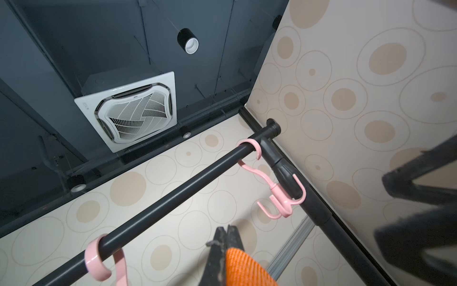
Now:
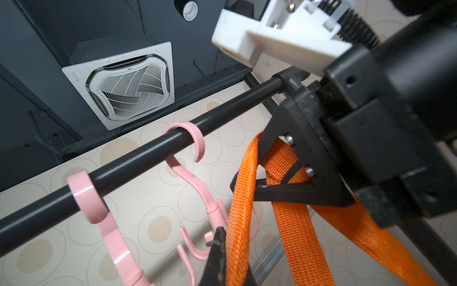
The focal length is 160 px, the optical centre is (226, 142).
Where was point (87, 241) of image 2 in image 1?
hidden
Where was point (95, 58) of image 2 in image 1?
[105, 88]
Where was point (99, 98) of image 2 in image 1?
[106, 123]
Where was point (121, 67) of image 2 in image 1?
[128, 95]
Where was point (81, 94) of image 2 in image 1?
[90, 121]
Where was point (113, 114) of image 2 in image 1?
[118, 137]
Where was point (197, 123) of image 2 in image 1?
[191, 188]
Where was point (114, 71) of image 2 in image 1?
[121, 99]
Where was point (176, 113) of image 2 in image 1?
[177, 147]
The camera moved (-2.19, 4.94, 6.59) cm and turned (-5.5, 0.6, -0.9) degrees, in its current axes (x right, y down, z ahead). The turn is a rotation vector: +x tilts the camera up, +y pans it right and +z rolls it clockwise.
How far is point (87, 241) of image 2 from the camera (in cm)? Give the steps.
In image 1: hidden, so can't triangulate
Depth ≈ 36.9 cm
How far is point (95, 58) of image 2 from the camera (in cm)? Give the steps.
In image 1: (105, 88)
Lens distortion: small, but non-square pixels can throw off triangulation
Depth ≈ 141.2 cm
